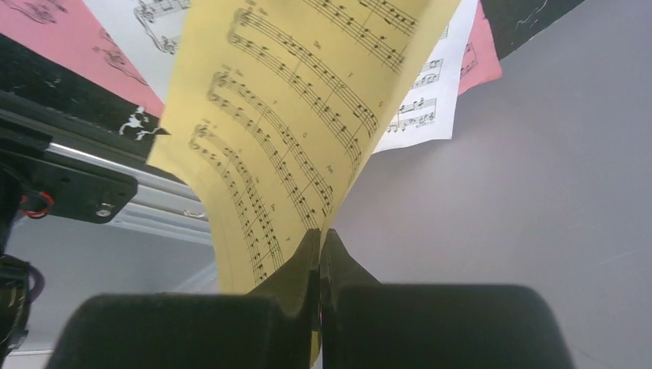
**Question:** In three-dimensional space, how far apart are the surface at (x=558, y=75) and the surface at (x=518, y=147)? (Unit: inches) Leave out the unit.
**Answer:** 2.5

**Question:** i need the depth for the surface at (x=96, y=213)
(Unit: inches) Leave out the unit.
**Answer:** 12.2

**Question:** Taking 20 inches as the threshold, is the surface at (x=226, y=159) beyond it from the camera?
**Answer:** no

**Question:** Tell me the distance from the viewpoint to the surface at (x=533, y=273). (Unit: inches) Leave out the unit.
**Answer:** 9.7

**Question:** Which sits further from the lens, the surface at (x=518, y=147) or the surface at (x=105, y=129)?
**Answer:** surface at (x=518, y=147)

**Question:** how far away is the surface at (x=558, y=75) from the camera in this shot
(Unit: inches) Leave out the unit.
**Answer:** 10.5

**Question:** From where this photo was taken, how far away is the surface at (x=597, y=115)? (Unit: inches) Leave out the unit.
**Answer:** 9.7

